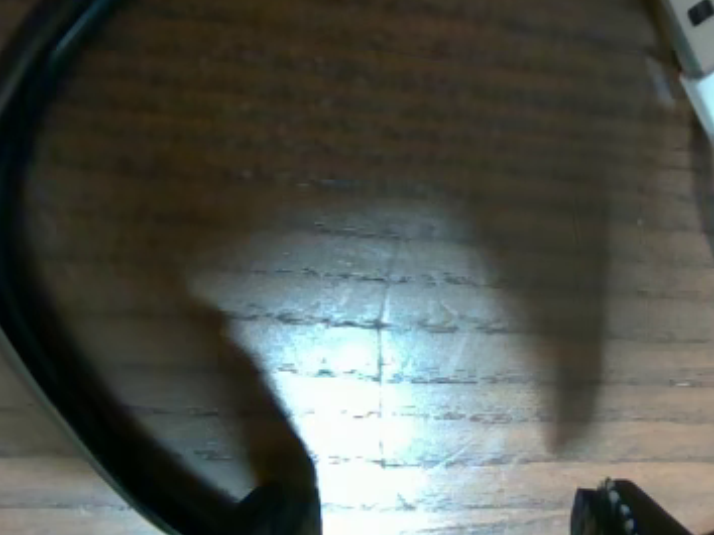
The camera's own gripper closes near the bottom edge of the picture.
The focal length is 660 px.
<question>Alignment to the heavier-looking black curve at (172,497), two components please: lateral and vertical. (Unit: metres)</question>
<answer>Left by 0.037 meters, then up by 0.007 meters</answer>
